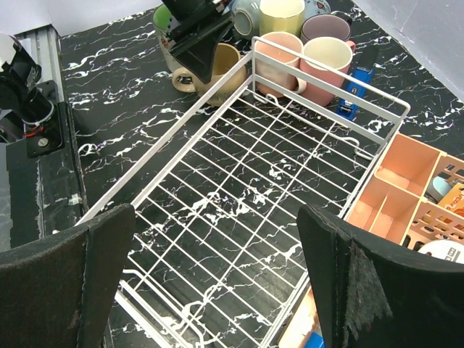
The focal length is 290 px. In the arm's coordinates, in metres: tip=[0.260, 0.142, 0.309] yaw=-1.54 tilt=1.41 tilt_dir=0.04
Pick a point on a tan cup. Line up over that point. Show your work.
Tan cup: at (228, 56)
Spot straight below the gripper: (239, 291)
Gap right in the picture ≈ -0.007 m
Gap up in the picture ≈ 0.397 m
Picture right, in the arm's axes = (cos(yaw), sin(yaw)) = (cos(-1.54), sin(-1.54)) = (0.031, -1.000)
Picture up, in the arm's axes = (-sin(yaw), cos(yaw)) = (1.000, 0.031)
Move = gap right * picture right + gap up * picture up = -0.007 * (0.031, -1.000) + 0.397 * (1.000, 0.031) = (0.397, 0.019) m
Target = tip + move = (0.260, 0.142) + (0.397, 0.019) = (0.657, 0.161) m
Distance to move = sqrt(0.397^2 + 0.019^2) = 0.397 m
Lined up before moving (within 0.02 m)? 0.397 >= 0.02, so no
